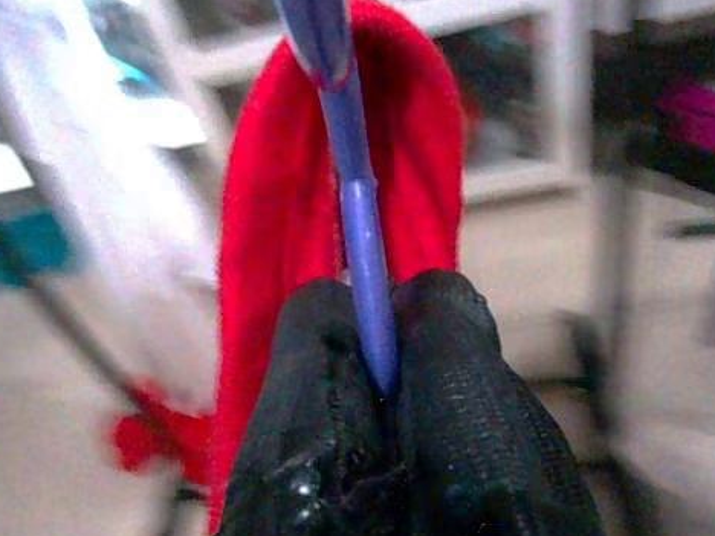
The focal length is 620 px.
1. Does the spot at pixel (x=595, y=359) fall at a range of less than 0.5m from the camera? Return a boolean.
false
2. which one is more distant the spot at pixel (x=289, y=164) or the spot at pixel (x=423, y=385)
the spot at pixel (x=289, y=164)
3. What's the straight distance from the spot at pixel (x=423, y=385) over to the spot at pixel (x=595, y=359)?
0.877m
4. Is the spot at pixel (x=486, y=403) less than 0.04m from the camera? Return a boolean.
false
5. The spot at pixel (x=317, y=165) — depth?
0.114m
